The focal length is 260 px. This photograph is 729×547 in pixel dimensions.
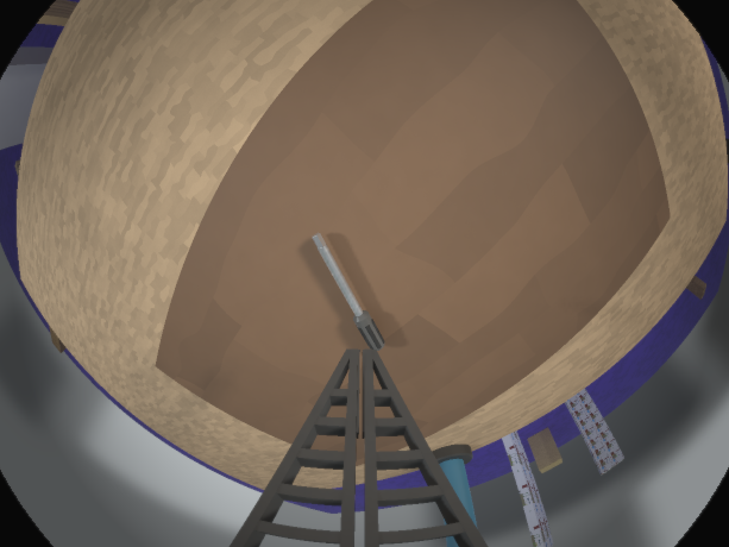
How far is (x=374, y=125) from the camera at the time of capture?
154 millimetres

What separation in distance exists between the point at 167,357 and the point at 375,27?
1.389 feet

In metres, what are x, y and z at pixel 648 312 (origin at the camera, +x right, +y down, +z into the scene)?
(0.486, 0.065, 0.239)

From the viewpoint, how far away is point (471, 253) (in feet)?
0.645

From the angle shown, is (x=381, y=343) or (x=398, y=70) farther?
(x=381, y=343)

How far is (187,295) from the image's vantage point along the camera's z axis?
0.715 ft

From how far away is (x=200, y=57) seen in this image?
0.121 m

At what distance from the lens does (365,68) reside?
134 millimetres

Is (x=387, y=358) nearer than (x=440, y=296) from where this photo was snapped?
No

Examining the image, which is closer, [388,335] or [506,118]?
[506,118]

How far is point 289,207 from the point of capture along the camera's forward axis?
7.10 inches

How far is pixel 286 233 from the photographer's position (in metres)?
0.190

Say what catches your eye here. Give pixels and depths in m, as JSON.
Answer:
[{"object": "screwdriver", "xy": [360, 315], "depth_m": 0.210}]

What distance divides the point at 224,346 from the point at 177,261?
10.7 cm

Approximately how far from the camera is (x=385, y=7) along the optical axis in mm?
109

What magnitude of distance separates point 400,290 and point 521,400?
0.951 ft

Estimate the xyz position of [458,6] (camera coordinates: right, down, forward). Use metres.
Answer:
(0.068, -0.194, 0.104)

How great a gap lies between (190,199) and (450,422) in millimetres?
416
